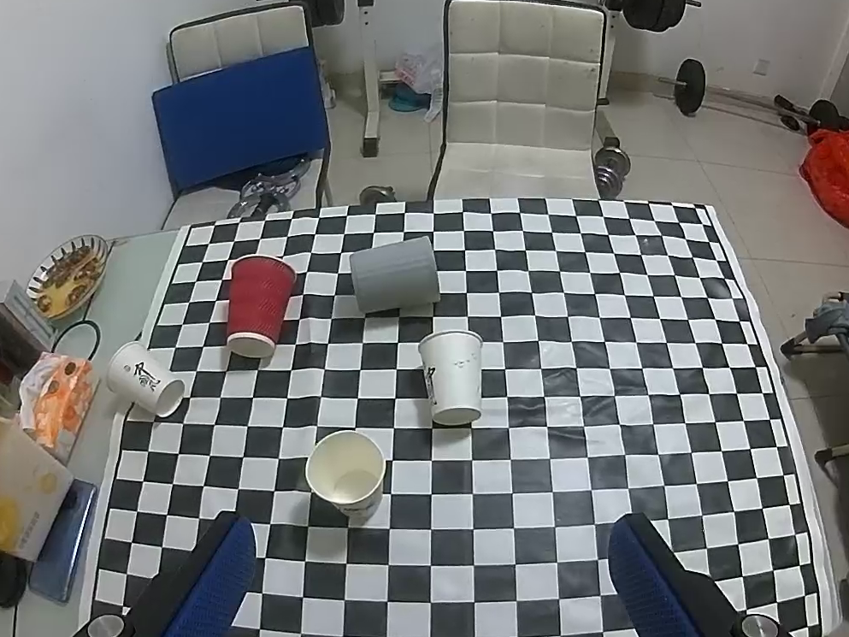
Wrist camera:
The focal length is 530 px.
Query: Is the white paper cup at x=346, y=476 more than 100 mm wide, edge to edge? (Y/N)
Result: N.
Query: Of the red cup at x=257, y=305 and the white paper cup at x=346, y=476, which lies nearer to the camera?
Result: The white paper cup.
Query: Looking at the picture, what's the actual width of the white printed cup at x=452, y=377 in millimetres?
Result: 63 mm.
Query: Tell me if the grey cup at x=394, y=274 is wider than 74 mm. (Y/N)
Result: Y.
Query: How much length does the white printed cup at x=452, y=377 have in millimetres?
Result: 111 mm.
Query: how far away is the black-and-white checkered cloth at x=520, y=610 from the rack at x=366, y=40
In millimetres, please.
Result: 2251 mm.
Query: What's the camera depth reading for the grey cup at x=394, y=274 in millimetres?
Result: 652 mm.
